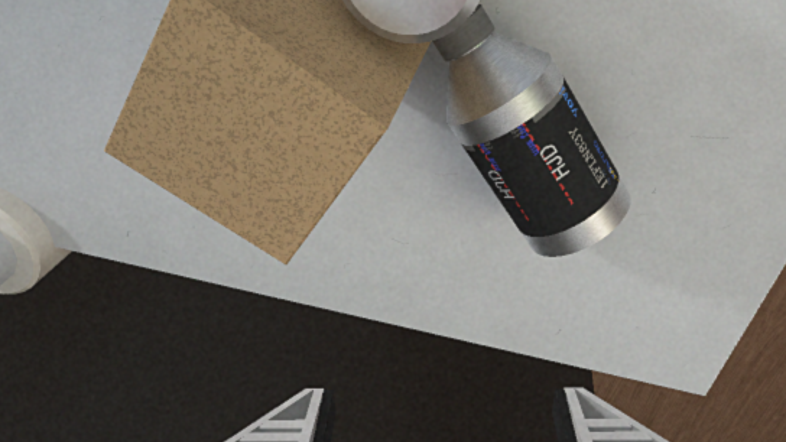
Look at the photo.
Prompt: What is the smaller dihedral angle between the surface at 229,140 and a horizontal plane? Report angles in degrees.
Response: around 0°

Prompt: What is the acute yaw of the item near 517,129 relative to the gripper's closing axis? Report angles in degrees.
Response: around 57°

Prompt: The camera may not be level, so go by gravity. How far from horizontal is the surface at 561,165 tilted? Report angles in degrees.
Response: around 25°

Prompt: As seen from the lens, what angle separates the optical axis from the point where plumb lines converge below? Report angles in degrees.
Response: around 34°

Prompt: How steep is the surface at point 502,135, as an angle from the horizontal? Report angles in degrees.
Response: around 6°

